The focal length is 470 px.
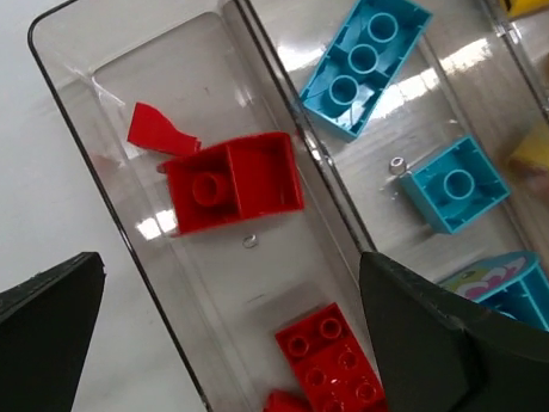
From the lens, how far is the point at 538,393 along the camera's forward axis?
0.060 metres

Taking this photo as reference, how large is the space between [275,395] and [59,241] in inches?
5.10

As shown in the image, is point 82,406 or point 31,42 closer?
point 31,42

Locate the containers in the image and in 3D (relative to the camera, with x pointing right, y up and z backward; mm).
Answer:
(159, 49), at (-57, 77, -228)

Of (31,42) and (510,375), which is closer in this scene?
(510,375)

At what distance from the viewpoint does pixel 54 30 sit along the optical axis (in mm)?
177

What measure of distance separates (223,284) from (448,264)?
0.109 meters

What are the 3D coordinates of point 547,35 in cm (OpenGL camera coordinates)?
(13.0, 8.2, -23.1)

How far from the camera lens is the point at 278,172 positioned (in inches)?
8.12

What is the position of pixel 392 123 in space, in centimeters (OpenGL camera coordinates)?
(5.6, 4.0, -22.9)

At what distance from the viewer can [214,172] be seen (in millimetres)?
209

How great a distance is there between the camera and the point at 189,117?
228 millimetres

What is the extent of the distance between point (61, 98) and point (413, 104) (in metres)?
0.158

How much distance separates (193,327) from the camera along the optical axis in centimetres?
22.0

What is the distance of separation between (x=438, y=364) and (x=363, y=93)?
0.145 metres

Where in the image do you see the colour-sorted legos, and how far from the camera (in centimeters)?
[230,183], 20.4 centimeters

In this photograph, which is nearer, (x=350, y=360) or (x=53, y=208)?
(x=350, y=360)

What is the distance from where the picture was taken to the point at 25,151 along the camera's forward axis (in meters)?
0.227

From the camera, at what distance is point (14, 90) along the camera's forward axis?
0.745 feet
